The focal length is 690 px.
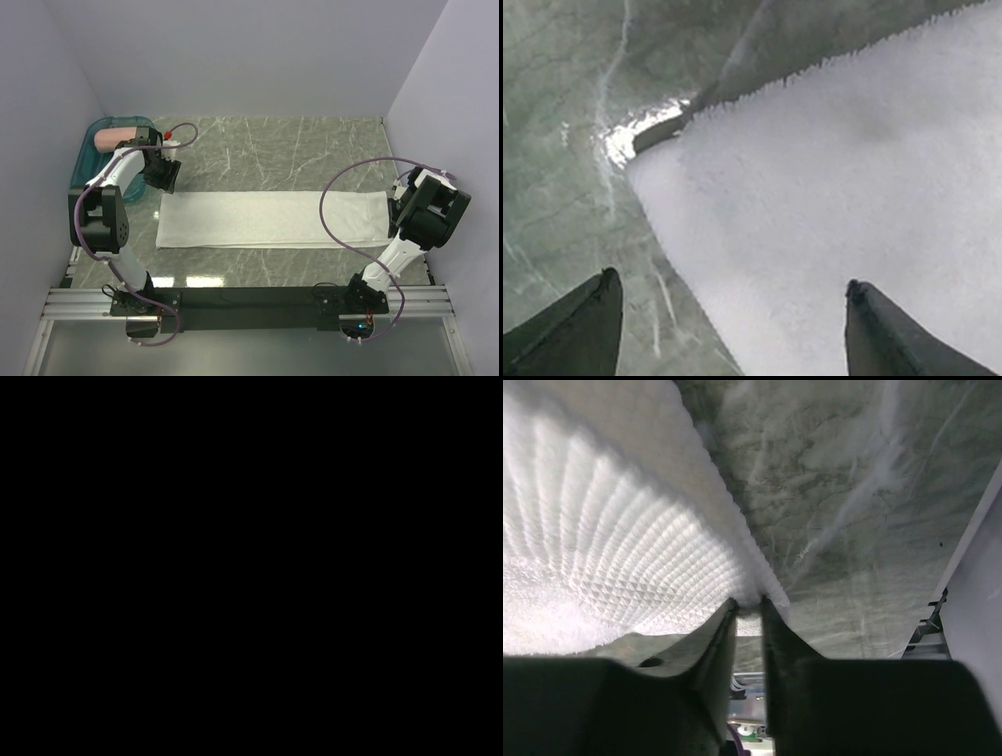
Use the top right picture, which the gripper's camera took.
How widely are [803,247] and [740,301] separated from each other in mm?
27

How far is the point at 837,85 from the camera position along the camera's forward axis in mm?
189

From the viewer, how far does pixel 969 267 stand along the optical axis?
0.216m

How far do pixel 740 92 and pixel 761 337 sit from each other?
0.264 ft

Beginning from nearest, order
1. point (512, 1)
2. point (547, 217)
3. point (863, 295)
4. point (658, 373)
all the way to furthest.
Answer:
1. point (863, 295)
2. point (512, 1)
3. point (547, 217)
4. point (658, 373)

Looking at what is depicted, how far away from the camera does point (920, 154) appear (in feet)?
0.648

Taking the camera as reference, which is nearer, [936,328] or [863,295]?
[863,295]

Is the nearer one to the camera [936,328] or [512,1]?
[512,1]

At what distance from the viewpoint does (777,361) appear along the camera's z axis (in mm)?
226

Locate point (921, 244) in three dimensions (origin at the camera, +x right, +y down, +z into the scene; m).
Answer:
(0.052, 0.017, 0.211)

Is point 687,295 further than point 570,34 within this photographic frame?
Yes

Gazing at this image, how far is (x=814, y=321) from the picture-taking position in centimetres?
21.8

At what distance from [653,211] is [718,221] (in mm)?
20

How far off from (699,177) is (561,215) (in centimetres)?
4.7

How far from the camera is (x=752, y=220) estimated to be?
206 millimetres

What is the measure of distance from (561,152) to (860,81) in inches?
3.40

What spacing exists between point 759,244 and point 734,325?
3.1 centimetres

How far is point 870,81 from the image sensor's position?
0.188 m

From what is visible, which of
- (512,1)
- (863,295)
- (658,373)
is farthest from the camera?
(658,373)

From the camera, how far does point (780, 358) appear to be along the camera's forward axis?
0.740ft

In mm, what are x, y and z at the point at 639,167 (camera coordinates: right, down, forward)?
(-31, -6, 193)

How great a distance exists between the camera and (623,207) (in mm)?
208

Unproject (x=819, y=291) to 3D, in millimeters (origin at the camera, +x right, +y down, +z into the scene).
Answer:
(21, 32, 213)
